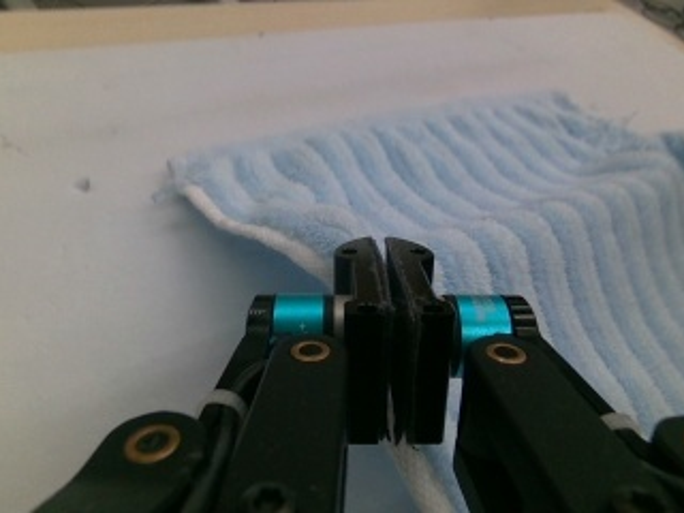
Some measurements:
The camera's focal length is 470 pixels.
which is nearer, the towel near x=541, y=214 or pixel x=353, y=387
Pixel x=353, y=387.
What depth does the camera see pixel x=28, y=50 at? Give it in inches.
8.4 in.
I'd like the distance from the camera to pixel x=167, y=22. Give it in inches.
10.1 in.
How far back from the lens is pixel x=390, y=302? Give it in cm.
8.8 cm.
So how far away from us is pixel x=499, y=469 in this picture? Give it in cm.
6.9 cm.
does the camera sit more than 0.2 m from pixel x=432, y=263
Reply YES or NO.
NO.
